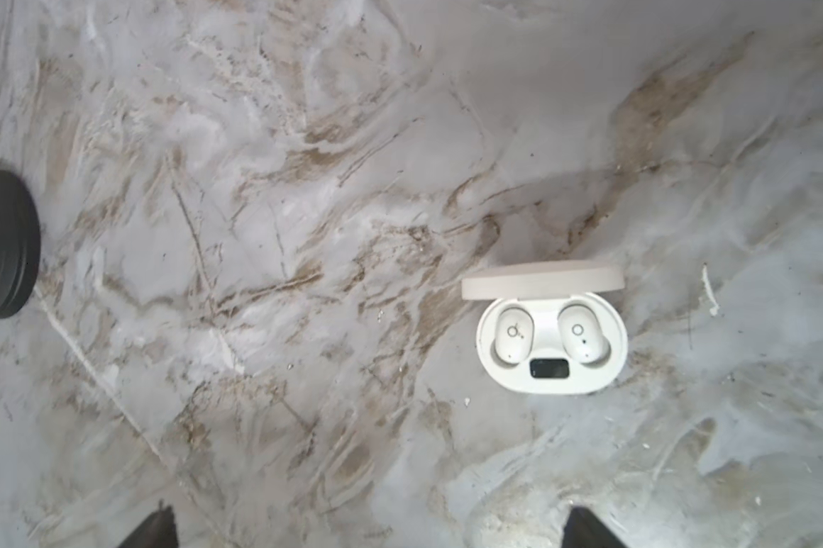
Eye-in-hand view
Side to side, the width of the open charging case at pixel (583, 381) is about 2.3 inches.
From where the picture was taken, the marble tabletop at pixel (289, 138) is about 10.9 inches away.
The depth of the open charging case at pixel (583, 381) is 7.7 inches.
